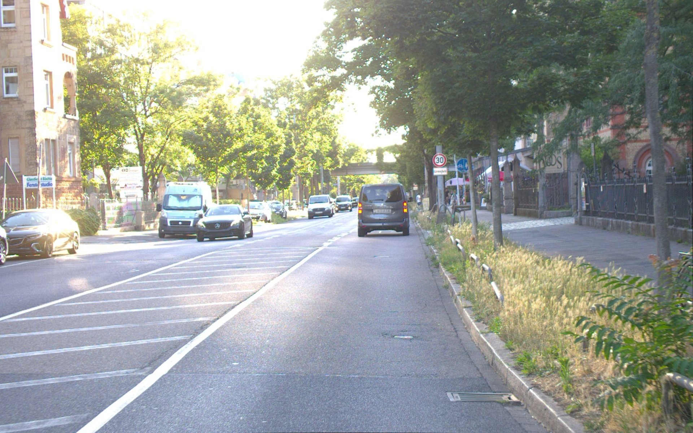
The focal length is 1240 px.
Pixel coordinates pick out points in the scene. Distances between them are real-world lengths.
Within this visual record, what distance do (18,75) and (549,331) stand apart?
178 feet

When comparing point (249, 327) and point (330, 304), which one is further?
point (330, 304)

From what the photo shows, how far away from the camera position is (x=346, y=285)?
68.9 feet

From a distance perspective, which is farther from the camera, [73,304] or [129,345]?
[73,304]

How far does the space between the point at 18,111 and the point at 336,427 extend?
5690 centimetres

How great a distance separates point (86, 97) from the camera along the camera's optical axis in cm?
7051

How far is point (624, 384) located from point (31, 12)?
191ft

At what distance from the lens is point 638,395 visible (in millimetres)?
6976

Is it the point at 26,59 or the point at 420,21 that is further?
the point at 26,59

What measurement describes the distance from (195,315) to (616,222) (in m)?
21.3

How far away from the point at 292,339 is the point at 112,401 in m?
4.25

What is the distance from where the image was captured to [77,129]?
223 feet

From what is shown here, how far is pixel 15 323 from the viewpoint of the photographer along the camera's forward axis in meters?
15.3

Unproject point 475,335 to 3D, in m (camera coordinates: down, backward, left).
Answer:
(1.40, -14.12, -1.51)

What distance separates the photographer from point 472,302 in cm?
1591

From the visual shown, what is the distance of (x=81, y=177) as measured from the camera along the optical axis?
68.0m

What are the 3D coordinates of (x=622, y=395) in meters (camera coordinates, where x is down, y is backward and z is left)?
(0.99, -6.75, -1.52)

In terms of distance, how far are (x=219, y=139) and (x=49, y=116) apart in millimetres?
10081

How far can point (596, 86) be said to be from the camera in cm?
2137

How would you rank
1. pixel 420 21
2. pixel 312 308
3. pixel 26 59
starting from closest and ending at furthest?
1. pixel 312 308
2. pixel 420 21
3. pixel 26 59

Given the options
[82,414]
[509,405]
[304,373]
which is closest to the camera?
[82,414]

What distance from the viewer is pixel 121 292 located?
65.7 feet

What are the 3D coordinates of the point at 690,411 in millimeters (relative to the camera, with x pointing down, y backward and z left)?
(1097, -6834, -1914)
